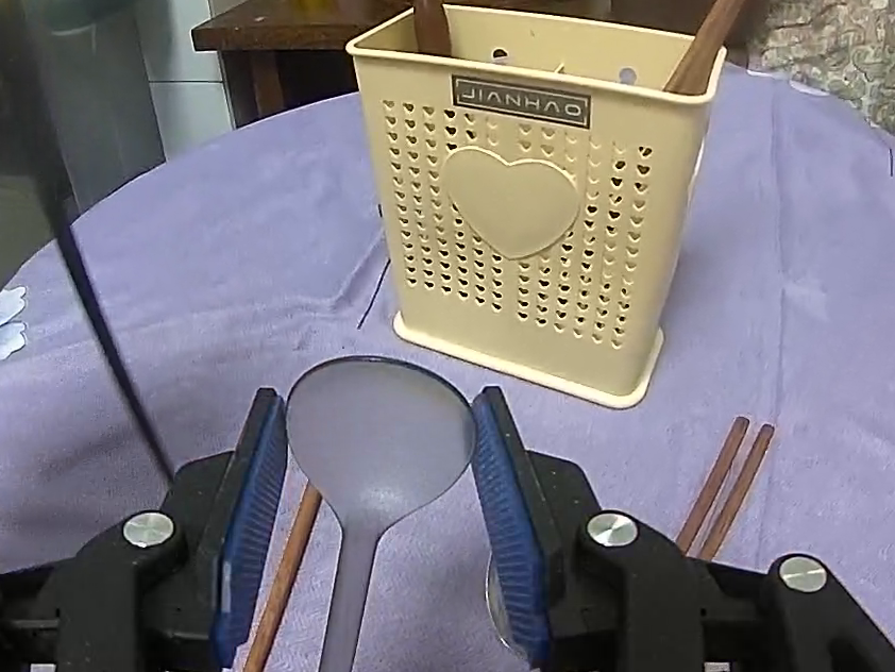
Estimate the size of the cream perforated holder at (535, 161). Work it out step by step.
Physical span ≈ 16.6 cm
Opposite edges: (468, 361), (544, 15)
Span in the image = √((544 − 468)² + (361 − 15)²) = 354 px
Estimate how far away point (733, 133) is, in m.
0.47
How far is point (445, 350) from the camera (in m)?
0.32
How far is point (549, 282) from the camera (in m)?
0.27
